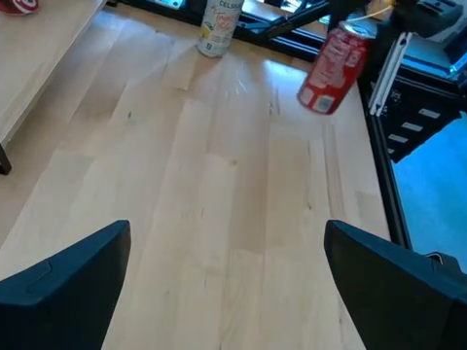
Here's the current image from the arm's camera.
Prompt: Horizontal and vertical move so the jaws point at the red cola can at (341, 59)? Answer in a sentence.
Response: Move 19.3 cm right and 6.2 cm up to align with the red cola can at (341, 59).

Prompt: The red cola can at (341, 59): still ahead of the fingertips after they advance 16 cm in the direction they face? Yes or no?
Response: Yes

